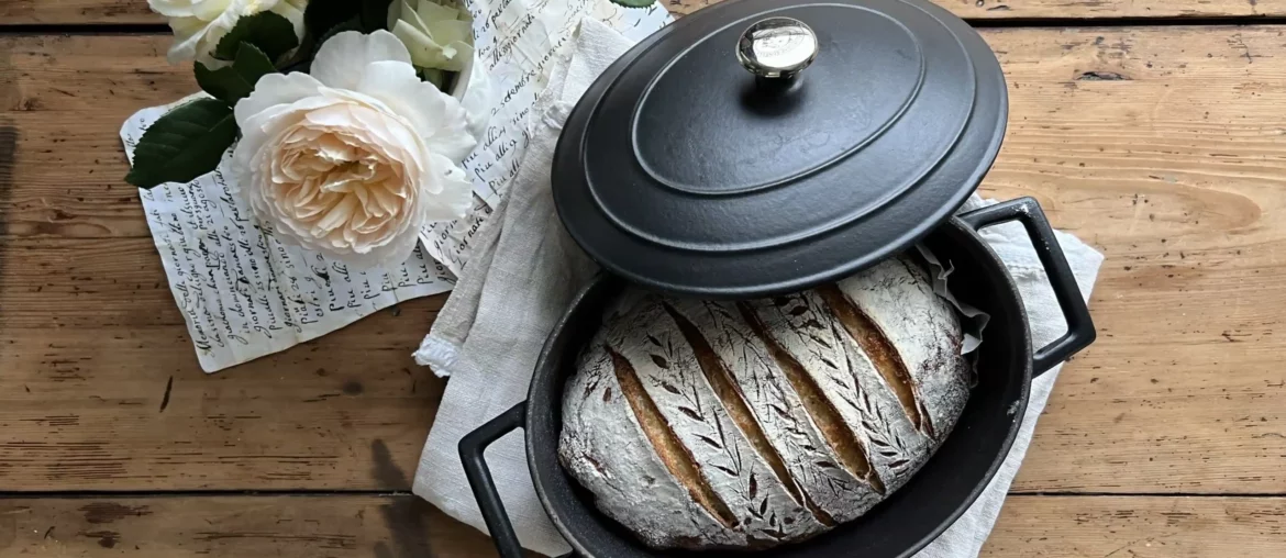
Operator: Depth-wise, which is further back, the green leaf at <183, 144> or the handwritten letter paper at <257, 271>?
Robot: The handwritten letter paper.
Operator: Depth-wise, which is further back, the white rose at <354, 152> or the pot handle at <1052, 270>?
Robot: The pot handle.
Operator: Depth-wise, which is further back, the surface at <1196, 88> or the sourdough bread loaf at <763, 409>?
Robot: The surface at <1196, 88>.
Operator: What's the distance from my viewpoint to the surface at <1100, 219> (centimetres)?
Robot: About 70.5 cm.
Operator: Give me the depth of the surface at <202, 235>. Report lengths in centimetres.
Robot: About 71.8 cm.
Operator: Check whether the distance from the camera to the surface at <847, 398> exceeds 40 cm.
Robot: Yes.
